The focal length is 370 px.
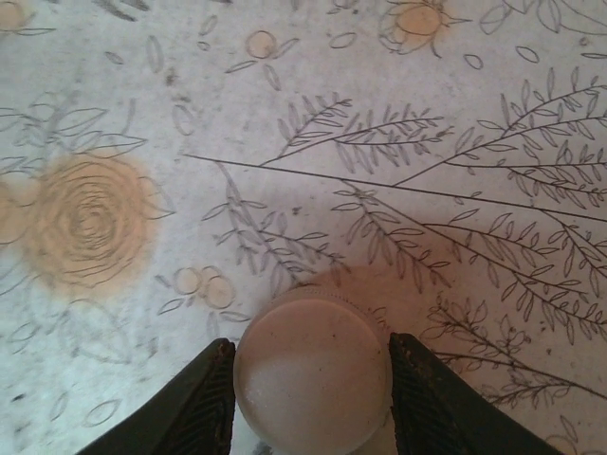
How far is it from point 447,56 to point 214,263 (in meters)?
0.093

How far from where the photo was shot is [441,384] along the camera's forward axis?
0.065 metres

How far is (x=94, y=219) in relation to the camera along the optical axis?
0.374 feet

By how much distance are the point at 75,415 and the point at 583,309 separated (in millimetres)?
148

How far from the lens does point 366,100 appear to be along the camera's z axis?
11.1cm

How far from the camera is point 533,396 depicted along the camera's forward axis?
99mm

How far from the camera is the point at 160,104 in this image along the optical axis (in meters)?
0.116

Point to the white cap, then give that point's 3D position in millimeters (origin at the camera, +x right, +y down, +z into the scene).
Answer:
(313, 374), at (2, 34, 86)

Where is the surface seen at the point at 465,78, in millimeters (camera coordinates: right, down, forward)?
(48, -45, 109)

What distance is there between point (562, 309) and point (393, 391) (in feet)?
0.176

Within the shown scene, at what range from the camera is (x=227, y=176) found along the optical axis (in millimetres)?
112

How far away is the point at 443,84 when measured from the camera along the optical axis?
10.9 cm

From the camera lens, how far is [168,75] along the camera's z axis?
0.117 metres

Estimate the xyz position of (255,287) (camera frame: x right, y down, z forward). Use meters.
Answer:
(-0.014, 0.016, 0.108)

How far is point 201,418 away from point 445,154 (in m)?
0.092
